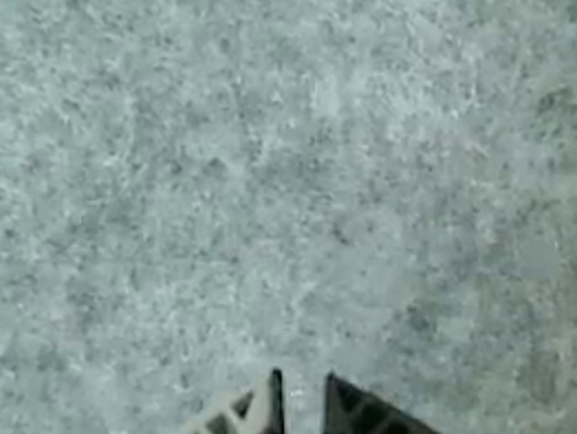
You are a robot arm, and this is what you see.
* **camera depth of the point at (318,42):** 19 cm
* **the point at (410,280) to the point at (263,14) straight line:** 6 cm
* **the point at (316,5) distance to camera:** 19 cm
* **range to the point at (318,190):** 18 cm
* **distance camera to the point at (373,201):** 18 cm
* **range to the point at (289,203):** 18 cm
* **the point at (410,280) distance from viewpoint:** 18 cm
